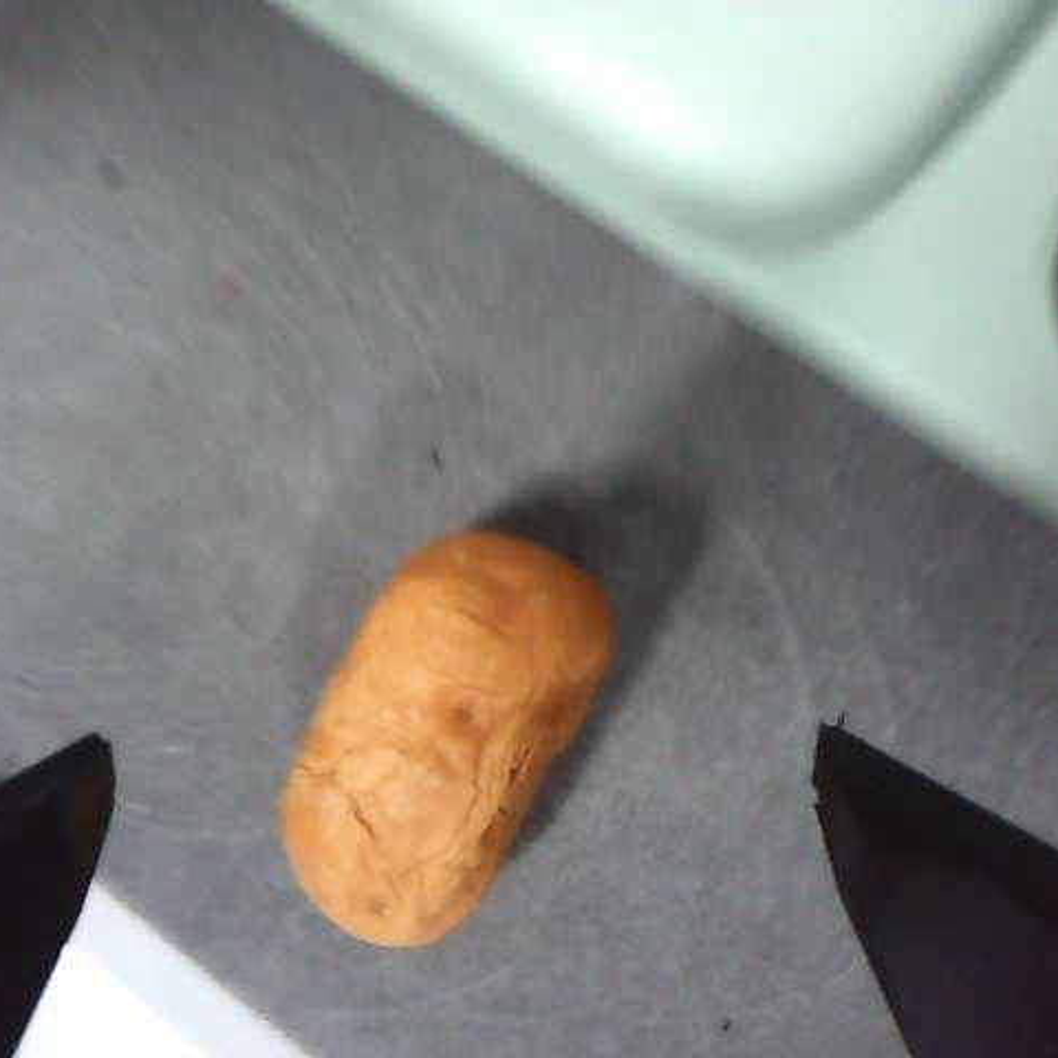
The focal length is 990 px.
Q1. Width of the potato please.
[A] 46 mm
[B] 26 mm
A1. [A]

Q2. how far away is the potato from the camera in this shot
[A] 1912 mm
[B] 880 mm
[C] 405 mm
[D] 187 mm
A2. [D]

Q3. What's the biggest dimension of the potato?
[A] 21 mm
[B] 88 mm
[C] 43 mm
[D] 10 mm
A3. [B]

